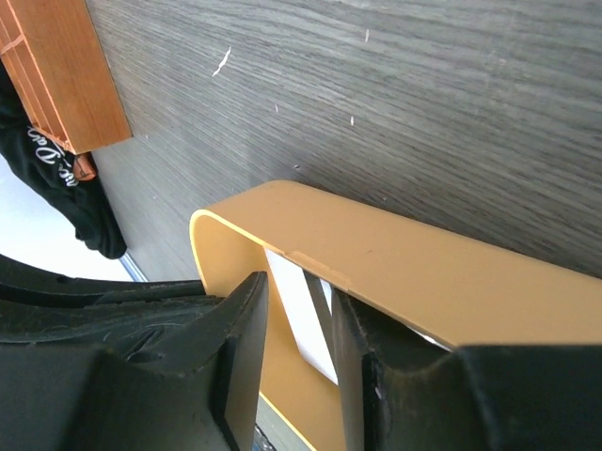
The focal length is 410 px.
What's the front-to-back distance from pixel [379, 429] to pixel [213, 281], relative to the camera in m? 0.123
How far away from the viewer does pixel [289, 165] sit in m? 0.174
Measure the straight-line distance from pixel [323, 356] to pixel [213, 281]. (in m) 0.059
Can you tell how far pixel [97, 85] is from the camera in m? 0.323
So how far away from us is pixel [126, 300] in this picture in m? 0.190
